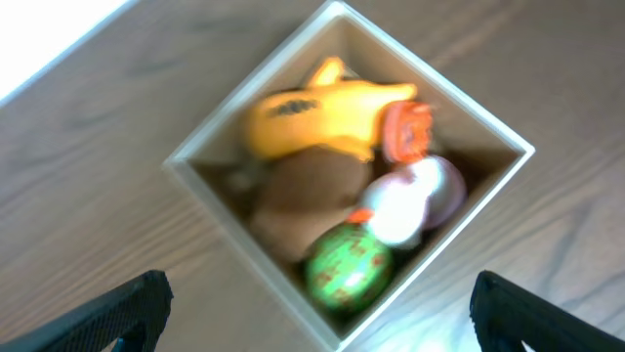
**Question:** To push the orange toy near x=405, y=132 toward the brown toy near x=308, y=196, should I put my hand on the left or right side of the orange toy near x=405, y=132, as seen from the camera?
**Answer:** right

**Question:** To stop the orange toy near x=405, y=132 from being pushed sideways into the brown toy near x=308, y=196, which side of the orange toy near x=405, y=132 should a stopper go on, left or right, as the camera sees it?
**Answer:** left

